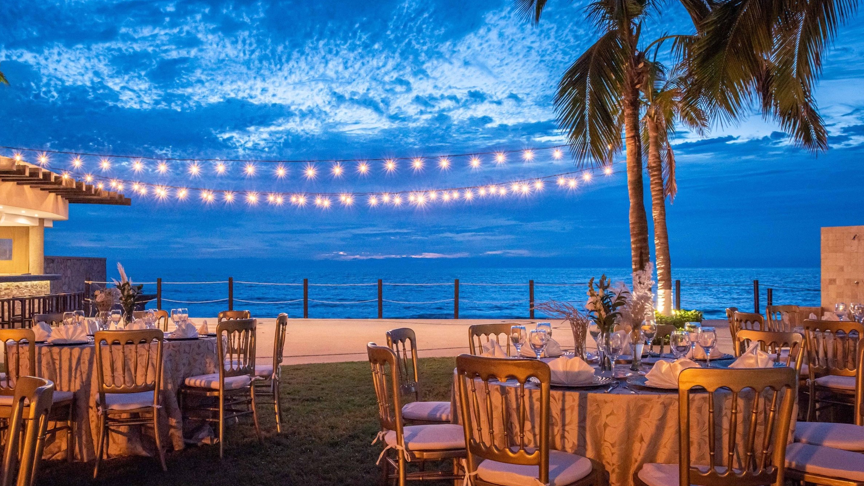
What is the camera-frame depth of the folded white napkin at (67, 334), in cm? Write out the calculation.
Edge pixels: (46, 340), (87, 337)
True size across the view ~ 30.5 cm
Apparent size = sqrt((87 - 46)**2 + (340 - 337)**2) = 41 px
Focal length ~ 610 px
Depth = focal length * true size / apparent size = 610 * 30.5 / 41 = 453.8 cm
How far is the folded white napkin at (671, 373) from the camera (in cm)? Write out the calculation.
Edge pixels: (647, 372), (699, 367)
True size across the view ~ 22.9 cm
Apparent size = sqrt((699 - 647)**2 + (372 - 367)**2) = 52 px
Depth = focal length * true size / apparent size = 610 * 22.9 / 52 = 268.6 cm
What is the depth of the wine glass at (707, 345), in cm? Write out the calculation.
Edge pixels: (708, 326), (706, 364)
True size across the view ~ 20.5 cm
Apparent size = sqrt((708 - 706)**2 + (364 - 326)**2) = 38 px
Depth = focal length * true size / apparent size = 610 * 20.5 / 38 = 329.1 cm
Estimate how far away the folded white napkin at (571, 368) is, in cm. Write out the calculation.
Edge pixels: (550, 368), (594, 372)
True size across the view ~ 20.1 cm
Apparent size = sqrt((594 - 550)**2 + (372 - 368)**2) = 44 px
Depth = focal length * true size / apparent size = 610 * 20.1 / 44 = 278.7 cm
